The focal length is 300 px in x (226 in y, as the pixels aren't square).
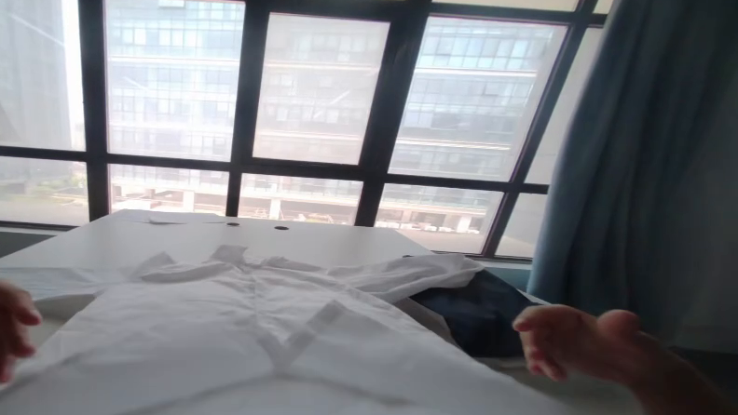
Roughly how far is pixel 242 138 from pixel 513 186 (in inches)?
71.02

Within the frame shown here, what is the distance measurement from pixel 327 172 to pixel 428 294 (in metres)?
1.24

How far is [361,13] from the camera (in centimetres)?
165.2

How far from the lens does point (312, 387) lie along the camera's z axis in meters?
0.23

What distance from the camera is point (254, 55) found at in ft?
4.73

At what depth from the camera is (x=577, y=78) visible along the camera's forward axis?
7.483 ft

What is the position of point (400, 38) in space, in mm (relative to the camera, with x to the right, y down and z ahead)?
(147, -1228, 1794)

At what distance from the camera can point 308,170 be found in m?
1.67

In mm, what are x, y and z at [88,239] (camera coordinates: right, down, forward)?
(-820, 133, 677)

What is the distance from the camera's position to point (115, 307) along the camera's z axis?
31.9cm

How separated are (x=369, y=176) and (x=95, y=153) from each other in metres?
1.62

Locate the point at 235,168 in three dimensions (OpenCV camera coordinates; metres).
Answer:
(-0.716, -0.293, 1.533)

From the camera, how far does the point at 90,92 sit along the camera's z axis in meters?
1.20

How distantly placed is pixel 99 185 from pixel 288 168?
118.5 cm

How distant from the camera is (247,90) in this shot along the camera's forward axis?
144.5cm

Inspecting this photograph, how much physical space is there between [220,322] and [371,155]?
1.67m

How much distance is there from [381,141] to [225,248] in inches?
53.54

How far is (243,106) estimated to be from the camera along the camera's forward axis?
1.47m
